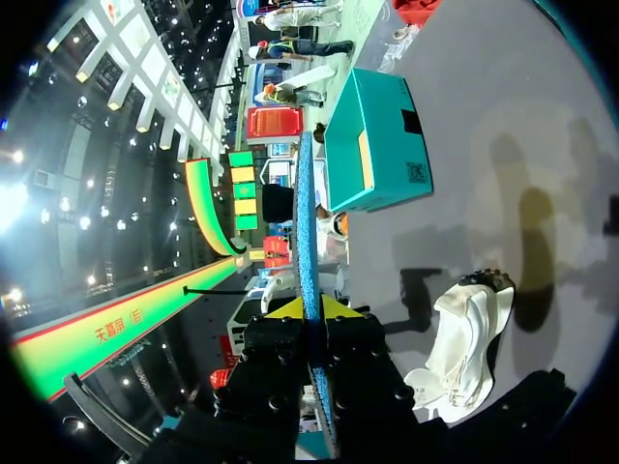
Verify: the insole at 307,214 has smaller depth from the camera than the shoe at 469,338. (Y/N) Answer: Y.
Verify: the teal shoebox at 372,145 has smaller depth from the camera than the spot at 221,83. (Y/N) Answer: Y.
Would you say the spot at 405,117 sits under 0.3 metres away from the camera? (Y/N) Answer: N.
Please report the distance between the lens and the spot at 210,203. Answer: I'd say 6965 millimetres.
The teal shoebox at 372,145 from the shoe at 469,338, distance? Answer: The distance is about 346 millimetres.
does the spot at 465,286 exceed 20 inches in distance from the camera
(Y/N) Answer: N.
